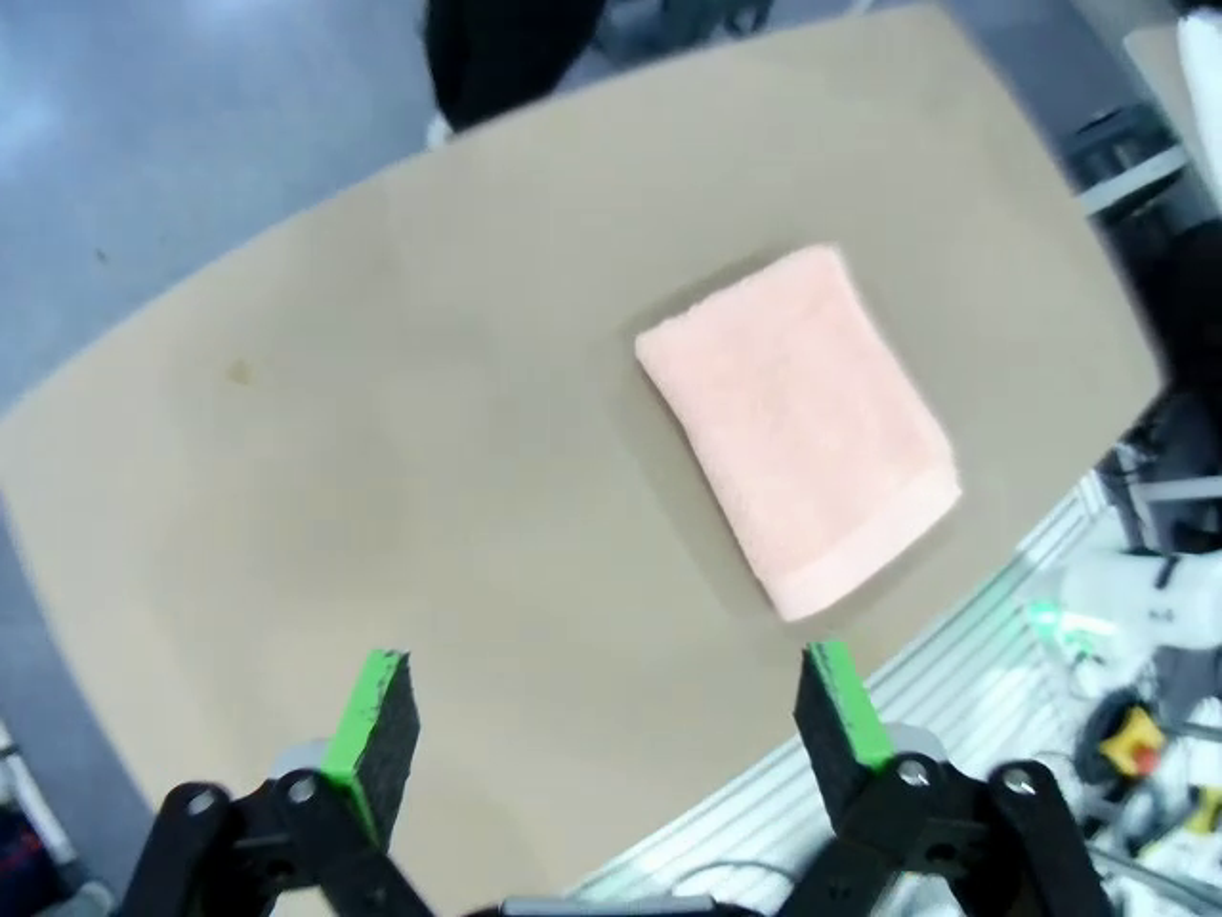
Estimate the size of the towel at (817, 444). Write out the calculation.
Real span ≈ 25.4 cm
Edge pixels: (732, 286), (883, 565)
Span in the image = √((883 − 732)² + (565 − 286)²) = 317 px
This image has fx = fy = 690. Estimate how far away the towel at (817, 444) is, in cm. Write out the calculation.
Distance from the camera = focal length × real span / span in the image = 690 × 25.4 / 317 = 55.3 cm
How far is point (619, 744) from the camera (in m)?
0.53
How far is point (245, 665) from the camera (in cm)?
47.4
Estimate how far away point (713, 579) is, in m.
0.56
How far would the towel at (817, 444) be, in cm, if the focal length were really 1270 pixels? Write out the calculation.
Distance from the camera = focal length × real span / span in the image = 1270 × 25.4 / 317 = 101.8 cm
